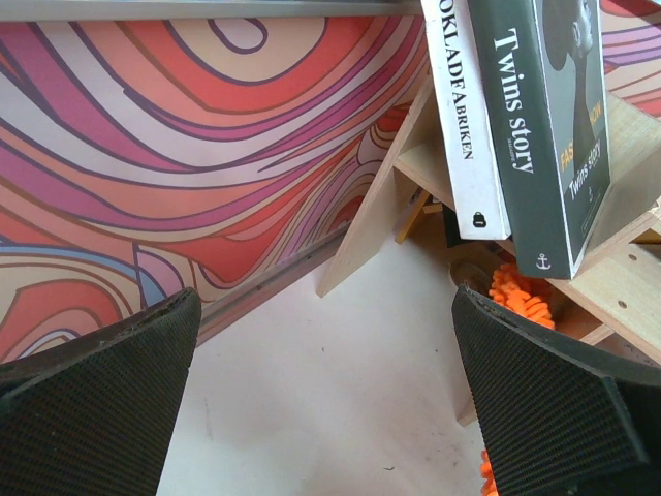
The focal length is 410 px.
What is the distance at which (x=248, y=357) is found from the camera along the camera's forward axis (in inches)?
19.07

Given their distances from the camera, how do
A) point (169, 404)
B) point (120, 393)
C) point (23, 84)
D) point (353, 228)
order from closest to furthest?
point (120, 393)
point (169, 404)
point (23, 84)
point (353, 228)

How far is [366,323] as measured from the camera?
0.572m

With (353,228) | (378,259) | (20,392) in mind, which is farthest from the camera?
(378,259)

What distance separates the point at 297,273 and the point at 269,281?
4.6 cm

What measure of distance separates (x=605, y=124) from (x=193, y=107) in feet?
1.249

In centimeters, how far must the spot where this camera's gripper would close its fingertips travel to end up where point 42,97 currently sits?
20.5

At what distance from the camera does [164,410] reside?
0.116 meters

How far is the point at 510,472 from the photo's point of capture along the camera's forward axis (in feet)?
0.335

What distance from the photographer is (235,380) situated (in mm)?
460

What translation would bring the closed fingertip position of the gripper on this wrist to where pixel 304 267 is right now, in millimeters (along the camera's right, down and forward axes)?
(-41, 14, 512)

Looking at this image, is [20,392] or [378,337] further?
[378,337]

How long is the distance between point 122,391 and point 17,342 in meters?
0.339

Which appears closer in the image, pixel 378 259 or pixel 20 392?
pixel 20 392

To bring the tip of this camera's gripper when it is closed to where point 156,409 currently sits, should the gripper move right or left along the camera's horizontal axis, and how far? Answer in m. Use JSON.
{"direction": "left", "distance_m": 0.046}

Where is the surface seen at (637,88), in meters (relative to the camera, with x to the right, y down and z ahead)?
(0.447, -0.231, 0.584)

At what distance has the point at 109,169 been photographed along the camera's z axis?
0.294m

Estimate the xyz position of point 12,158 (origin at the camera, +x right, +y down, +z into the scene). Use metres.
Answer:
(-0.187, -0.052, 0.236)

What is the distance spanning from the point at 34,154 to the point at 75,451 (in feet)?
0.769

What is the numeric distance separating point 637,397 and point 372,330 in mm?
517

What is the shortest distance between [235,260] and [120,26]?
1.139 feet

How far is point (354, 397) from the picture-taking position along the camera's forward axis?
0.493 m

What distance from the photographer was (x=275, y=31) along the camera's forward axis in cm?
32.1

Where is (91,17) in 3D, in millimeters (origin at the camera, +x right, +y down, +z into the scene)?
(-122, -118, 205)

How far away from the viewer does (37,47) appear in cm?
20.6

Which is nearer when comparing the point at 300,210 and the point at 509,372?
the point at 509,372

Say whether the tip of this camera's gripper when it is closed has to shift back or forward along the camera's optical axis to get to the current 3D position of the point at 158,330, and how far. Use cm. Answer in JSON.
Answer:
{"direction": "back", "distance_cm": 3.7}
